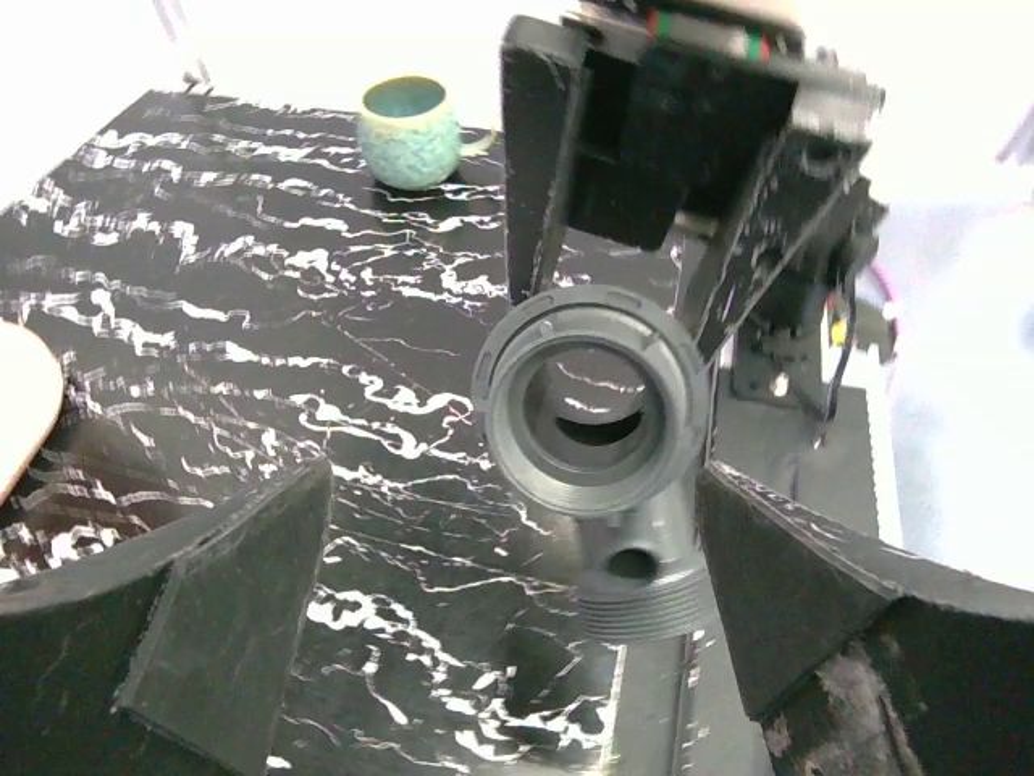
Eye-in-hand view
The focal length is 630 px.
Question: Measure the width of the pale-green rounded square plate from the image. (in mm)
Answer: There isn't a pale-green rounded square plate in this view.

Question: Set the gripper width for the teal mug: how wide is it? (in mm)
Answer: The teal mug is roughly 101 mm across.

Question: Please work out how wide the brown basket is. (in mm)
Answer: I can't find the brown basket in this picture.

